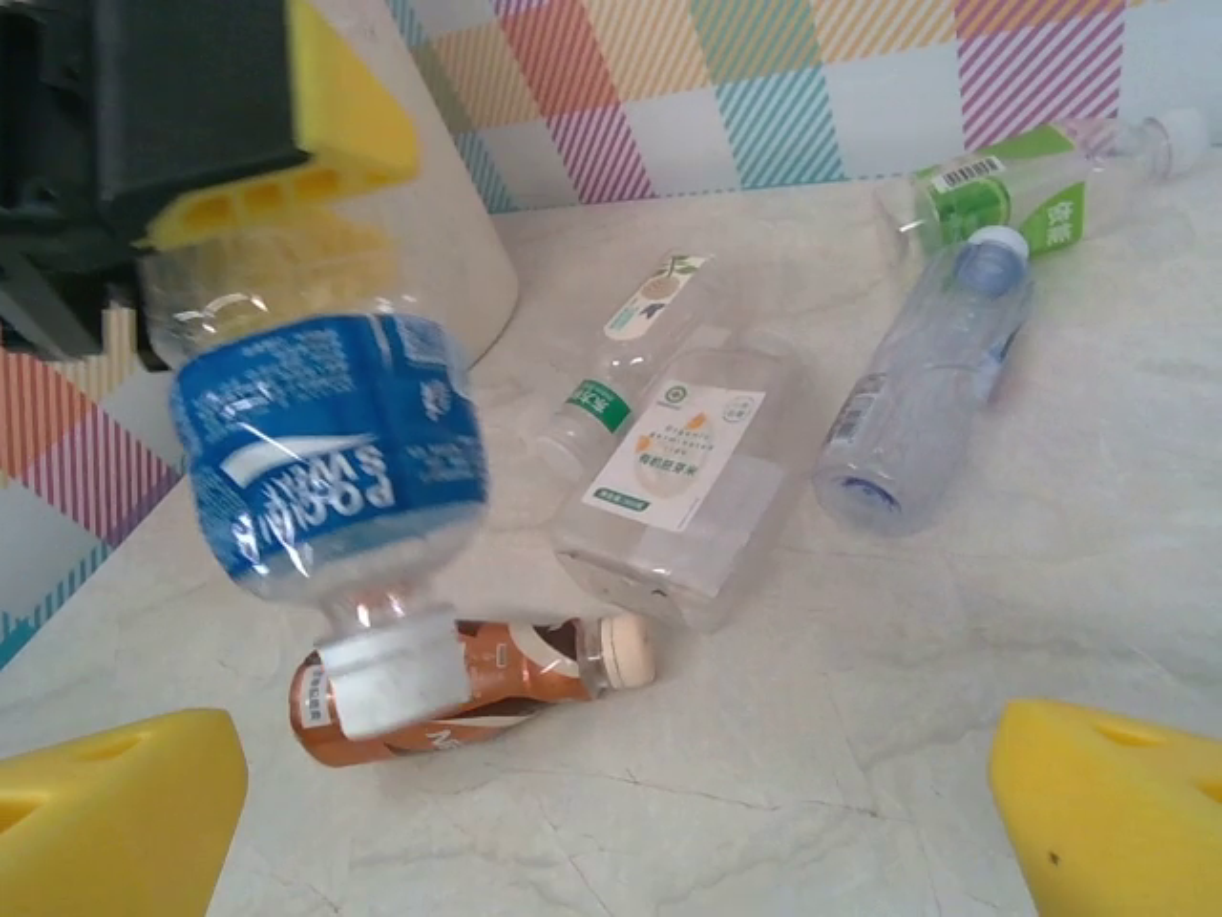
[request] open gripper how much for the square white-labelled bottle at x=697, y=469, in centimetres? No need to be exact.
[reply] 9
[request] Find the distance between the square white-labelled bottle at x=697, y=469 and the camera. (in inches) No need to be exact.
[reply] 14
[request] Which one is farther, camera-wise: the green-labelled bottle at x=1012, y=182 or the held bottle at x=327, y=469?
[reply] green-labelled bottle
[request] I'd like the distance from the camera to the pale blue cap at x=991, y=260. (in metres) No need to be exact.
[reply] 0.38
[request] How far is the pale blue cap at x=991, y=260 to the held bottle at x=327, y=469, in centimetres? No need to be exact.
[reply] 36
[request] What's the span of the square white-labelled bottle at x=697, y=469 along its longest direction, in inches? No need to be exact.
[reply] 6
